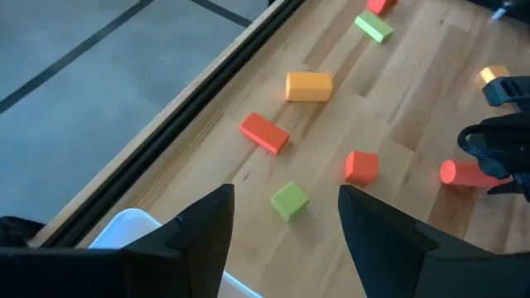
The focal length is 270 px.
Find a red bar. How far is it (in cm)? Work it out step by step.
Pixel: (264, 132)
Endpoints: (243, 119), (285, 146)
Size in pixels = sqrt((285 - 243)**2 + (146 - 119)**2) = 50 px
Real size ~ 6.6 cm
Distance from the camera = focal length * real size / size in pixels = 270 * 6.6 / 50 = 35.6 cm
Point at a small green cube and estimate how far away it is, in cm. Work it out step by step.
Pixel: (289, 199)
Endpoints: (277, 212), (300, 188)
Size in pixels = sqrt((300 - 277)**2 + (212 - 188)**2) = 33 px
Real size ~ 3.7 cm
Distance from the camera = focal length * real size / size in pixels = 270 * 3.7 / 33 = 30.3 cm
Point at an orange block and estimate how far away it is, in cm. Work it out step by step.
Pixel: (309, 85)
Endpoints: (285, 87), (332, 87)
Size in pixels = 332 - 285 = 47 px
Real size ~ 6.5 cm
Distance from the camera = focal length * real size / size in pixels = 270 * 6.5 / 47 = 37.3 cm
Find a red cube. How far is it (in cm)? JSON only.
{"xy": [361, 166], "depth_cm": 31.7}
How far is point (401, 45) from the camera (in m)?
0.453
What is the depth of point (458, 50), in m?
0.453
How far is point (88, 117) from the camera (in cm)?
134.8
